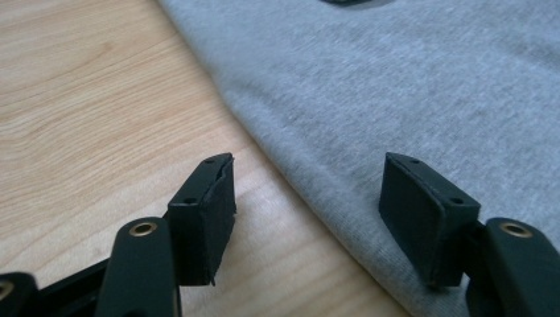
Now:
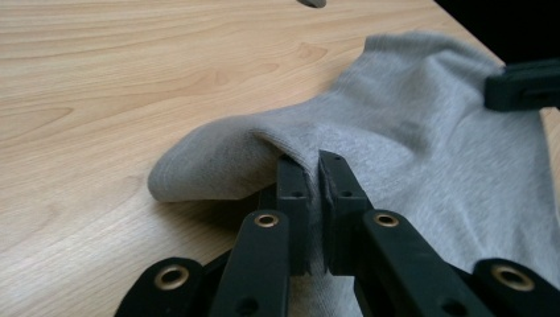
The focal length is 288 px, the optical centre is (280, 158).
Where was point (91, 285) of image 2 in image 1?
[134, 96]
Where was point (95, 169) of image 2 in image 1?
[143, 19]
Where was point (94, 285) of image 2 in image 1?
[136, 97]
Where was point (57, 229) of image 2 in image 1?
[109, 59]
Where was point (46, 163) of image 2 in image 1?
[104, 17]
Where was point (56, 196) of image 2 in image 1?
[109, 38]
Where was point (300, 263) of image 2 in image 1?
on the gripper
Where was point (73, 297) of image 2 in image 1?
[118, 104]
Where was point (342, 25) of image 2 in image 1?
out of view
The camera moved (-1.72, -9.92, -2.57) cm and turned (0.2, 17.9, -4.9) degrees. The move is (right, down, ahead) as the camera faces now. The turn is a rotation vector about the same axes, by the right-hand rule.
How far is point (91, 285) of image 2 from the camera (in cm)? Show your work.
In image 1: (134, 96)
Lens distortion: small
Without the rotation = (134, 96) rotated by (-0.2, -17.9, 4.9) degrees = (3, 62)
Parallax in y = 62 - 285 = -223 px
Pixels from centre = 62 - 158 = -96 px
Depth = (focal length * move down - pixels from centre * move ahead) / parallax = (288 * (-9.92) - (-96) * (-2.57)) / (-223) = (-2856.96 - 246.72) / (-223) = -3103.68 / (-223) = 13.9 cm
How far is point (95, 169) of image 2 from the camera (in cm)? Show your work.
In image 1: (143, 19)
Lens distortion: small
Without the rotation = (143, 19) rotated by (-0.2, -17.9, 4.9) degrees = (26, -30)
Parallax in y = -30 - 169 = -199 px
Pixels from centre = -30 - 158 = -188 px
Depth = (focal length * move down - pixels from centre * move ahead) / parallax = (288 * (-9.92) - (-188) * (-2.57)) / (-199) = (-2856.96 - 483.16) / (-199) = -3340.12 / (-199) = 16.8 cm
